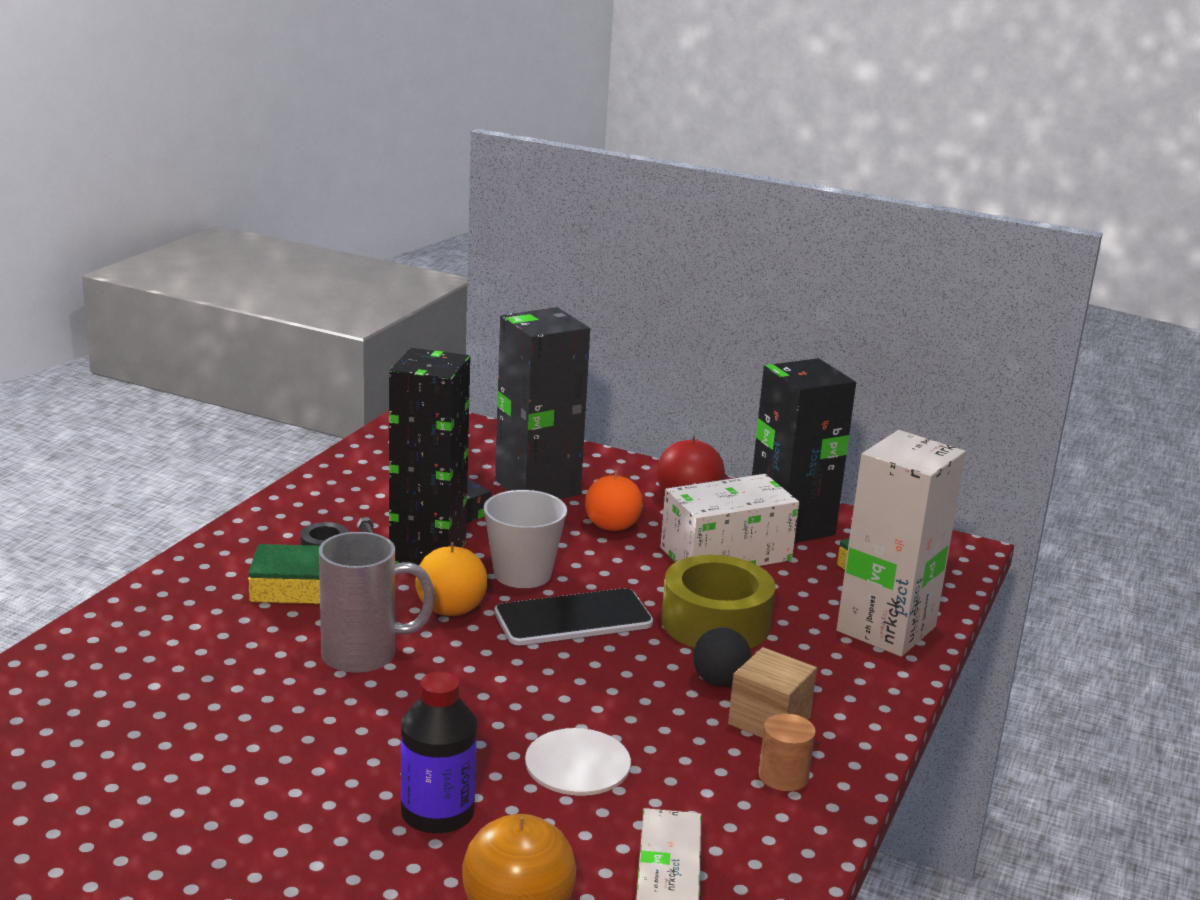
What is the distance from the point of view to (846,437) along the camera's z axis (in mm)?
1670

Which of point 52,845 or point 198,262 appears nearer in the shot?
point 52,845

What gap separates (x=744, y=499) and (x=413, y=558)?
1.165 feet

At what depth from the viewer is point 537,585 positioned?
157.8 centimetres

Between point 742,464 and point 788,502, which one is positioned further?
point 742,464

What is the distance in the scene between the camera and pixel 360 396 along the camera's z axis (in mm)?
3264

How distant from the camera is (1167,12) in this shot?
4108 millimetres

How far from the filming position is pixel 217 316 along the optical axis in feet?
10.998

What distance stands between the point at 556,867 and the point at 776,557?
2.058 ft

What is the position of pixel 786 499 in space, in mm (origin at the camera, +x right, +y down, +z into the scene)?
(199, 53, 1634)

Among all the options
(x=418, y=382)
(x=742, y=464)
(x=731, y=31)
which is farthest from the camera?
(x=731, y=31)

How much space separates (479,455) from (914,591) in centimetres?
61.0

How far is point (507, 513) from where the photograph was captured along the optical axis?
160.6 centimetres

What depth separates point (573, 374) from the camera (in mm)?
1706

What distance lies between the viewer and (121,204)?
3638mm

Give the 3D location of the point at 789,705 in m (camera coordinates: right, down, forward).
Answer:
(0.165, 0.222, 1.331)

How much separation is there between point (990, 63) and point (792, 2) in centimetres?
66.4
